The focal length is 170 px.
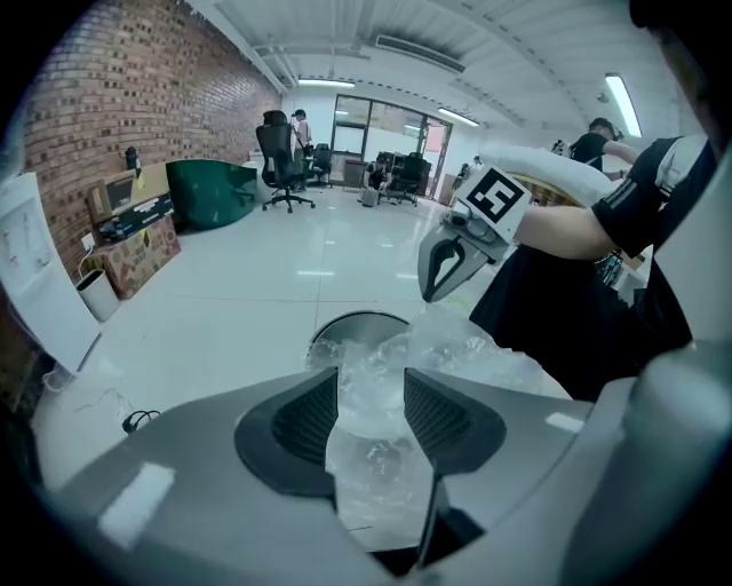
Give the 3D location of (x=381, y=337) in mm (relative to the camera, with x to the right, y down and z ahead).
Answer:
(28, 113, 376)

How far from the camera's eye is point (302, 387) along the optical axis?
6.7 cm

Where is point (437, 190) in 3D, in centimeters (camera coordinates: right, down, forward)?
(218.7, -307.9, 489.1)

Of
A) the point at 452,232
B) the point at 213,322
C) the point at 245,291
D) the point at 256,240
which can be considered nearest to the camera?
the point at 452,232

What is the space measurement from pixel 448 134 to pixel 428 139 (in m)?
0.662

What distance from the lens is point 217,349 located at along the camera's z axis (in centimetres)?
49.3

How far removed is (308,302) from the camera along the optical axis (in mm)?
772

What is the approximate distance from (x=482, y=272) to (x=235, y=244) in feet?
6.646

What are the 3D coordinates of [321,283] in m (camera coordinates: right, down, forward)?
(-0.250, -0.019, 0.900)

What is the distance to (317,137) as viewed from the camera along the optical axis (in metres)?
3.532

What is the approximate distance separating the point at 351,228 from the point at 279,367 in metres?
1.452

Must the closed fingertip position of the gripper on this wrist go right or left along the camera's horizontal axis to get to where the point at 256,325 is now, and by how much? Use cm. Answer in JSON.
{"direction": "left", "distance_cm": 46.2}

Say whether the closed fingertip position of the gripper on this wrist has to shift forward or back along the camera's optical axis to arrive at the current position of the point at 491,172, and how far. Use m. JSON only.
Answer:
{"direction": "forward", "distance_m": 0.047}

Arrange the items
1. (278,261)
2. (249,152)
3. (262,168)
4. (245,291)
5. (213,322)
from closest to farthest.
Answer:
(213,322), (245,291), (278,261), (262,168), (249,152)

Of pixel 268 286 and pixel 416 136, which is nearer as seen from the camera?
pixel 268 286

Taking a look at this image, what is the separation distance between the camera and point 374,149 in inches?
157.03

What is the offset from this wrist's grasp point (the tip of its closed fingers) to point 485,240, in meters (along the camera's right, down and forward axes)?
(0.142, -0.113, 0.084)

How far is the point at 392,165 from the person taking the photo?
3529 millimetres

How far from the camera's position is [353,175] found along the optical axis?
12.079 ft

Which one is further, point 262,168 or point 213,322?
point 262,168

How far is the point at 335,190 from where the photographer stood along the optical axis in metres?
3.703

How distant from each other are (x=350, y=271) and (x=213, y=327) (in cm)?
75.5

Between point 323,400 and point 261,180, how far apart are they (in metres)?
2.648

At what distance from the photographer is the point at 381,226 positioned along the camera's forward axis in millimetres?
1881

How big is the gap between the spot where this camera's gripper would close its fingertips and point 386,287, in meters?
0.853

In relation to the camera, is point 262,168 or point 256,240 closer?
point 256,240

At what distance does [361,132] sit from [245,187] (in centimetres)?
386.7
